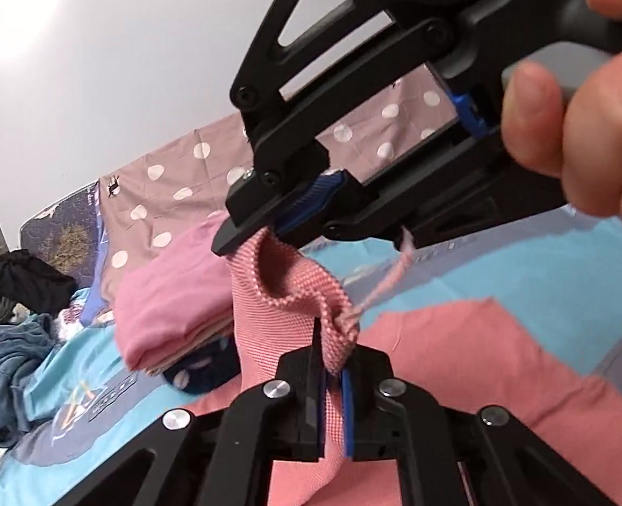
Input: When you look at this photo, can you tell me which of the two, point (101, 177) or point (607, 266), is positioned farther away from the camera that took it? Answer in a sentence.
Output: Point (101, 177) is further away.
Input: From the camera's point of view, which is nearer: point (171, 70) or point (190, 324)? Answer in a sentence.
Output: Point (190, 324) is in front.
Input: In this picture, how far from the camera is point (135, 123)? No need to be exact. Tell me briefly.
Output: Depth: 1135 millimetres.
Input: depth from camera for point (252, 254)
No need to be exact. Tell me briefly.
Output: Around 122 millimetres.
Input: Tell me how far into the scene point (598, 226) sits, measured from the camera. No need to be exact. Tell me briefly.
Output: Depth: 455 millimetres.
